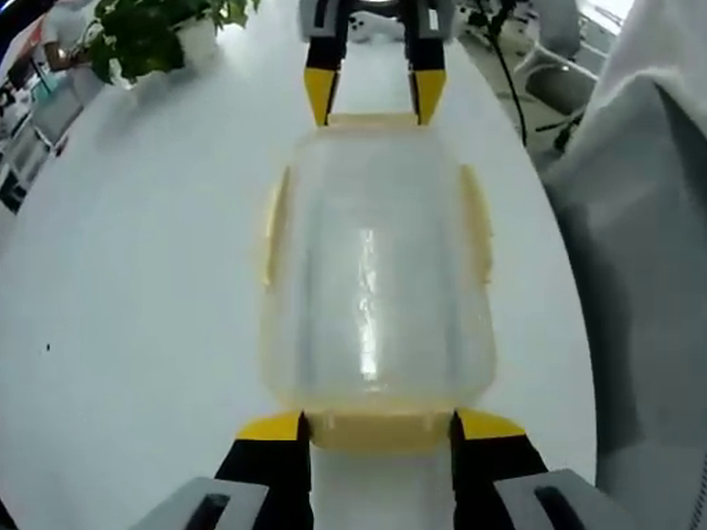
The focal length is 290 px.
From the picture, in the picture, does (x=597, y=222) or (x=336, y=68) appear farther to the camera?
(x=597, y=222)

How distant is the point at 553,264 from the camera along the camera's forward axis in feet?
0.685

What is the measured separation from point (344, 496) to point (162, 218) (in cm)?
30.5

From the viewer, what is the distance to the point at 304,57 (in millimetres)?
404

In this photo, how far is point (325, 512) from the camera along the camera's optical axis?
142mm

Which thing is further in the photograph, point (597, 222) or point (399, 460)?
point (597, 222)

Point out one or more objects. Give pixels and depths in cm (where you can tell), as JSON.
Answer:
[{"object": "clear container", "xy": [377, 282]}, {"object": "side latches", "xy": [275, 227]}, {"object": "white desk", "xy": [136, 344], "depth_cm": 20.5}]

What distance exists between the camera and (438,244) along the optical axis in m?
0.206

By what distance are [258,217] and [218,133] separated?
16.9 centimetres

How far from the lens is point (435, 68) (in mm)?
164

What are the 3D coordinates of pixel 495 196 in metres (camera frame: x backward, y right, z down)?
(-0.243, 0.129, -0.064)

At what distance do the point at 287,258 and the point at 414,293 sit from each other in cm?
9.2

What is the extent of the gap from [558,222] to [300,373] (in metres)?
0.273

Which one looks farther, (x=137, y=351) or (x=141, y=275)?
(x=141, y=275)

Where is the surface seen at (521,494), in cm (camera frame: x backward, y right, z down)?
(-4.4, 3.8, 5.4)

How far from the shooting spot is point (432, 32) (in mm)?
146

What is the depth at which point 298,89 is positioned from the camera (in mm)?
348

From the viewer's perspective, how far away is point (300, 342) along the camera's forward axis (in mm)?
176
